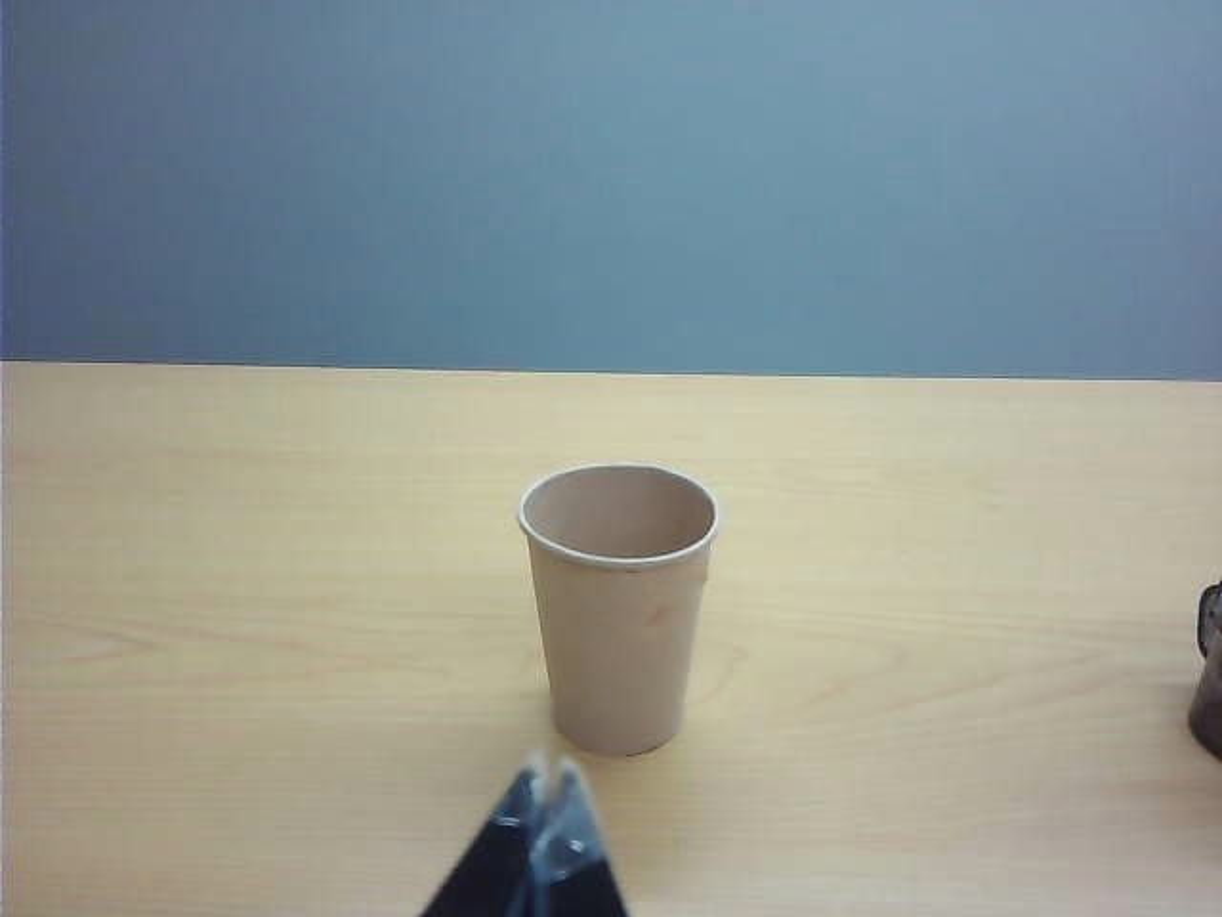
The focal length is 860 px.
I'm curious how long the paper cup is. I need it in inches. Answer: Looks like 4.4 inches.
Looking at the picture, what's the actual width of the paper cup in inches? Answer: 2.3 inches wide.
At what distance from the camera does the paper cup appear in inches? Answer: 11.4 inches, roughly.
